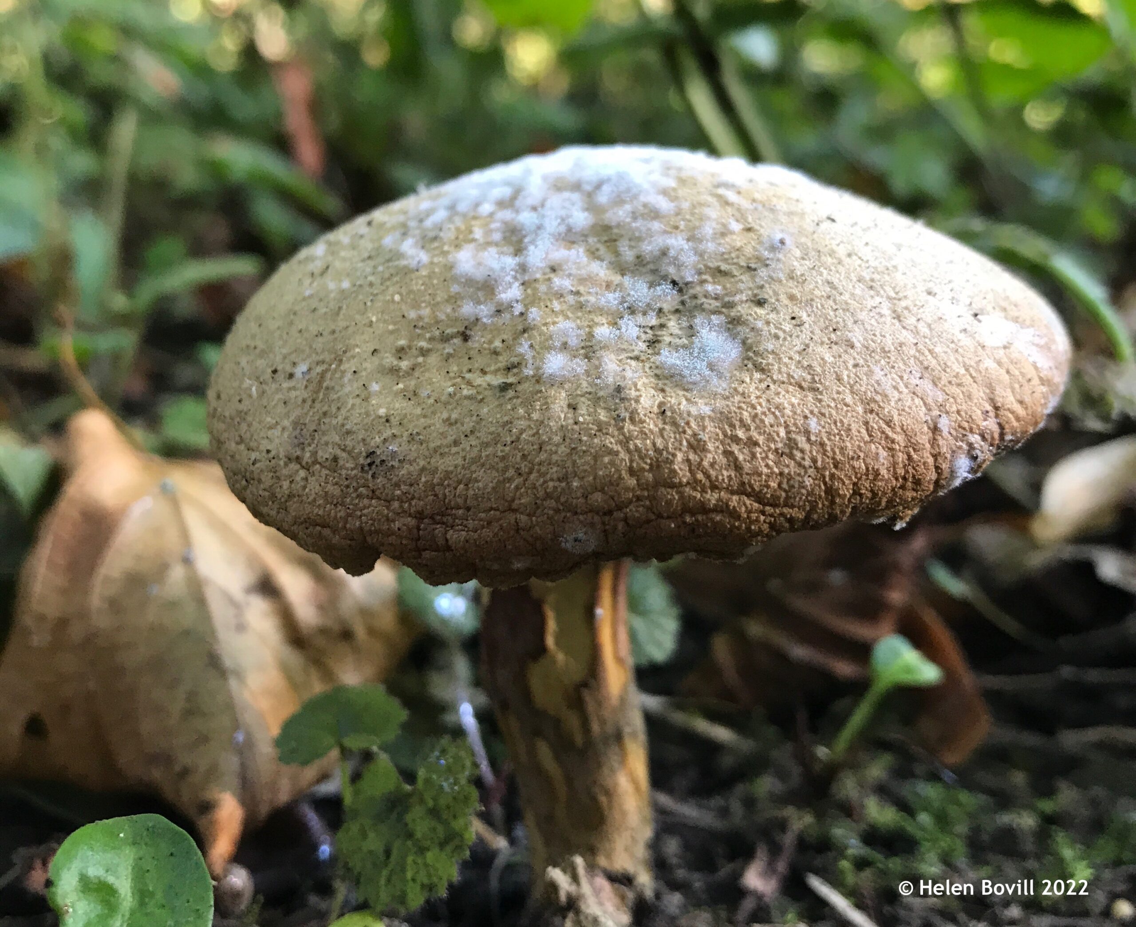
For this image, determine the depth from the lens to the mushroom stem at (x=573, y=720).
~10.1cm
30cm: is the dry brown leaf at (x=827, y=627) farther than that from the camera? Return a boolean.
false
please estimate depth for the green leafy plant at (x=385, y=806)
~9.3cm
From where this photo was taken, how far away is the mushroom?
~7.4cm
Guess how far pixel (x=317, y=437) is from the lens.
~8.0cm
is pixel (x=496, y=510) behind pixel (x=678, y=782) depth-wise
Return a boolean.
false
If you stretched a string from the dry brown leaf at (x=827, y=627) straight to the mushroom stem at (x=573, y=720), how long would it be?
~4.4cm
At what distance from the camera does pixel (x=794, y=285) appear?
~8.0cm
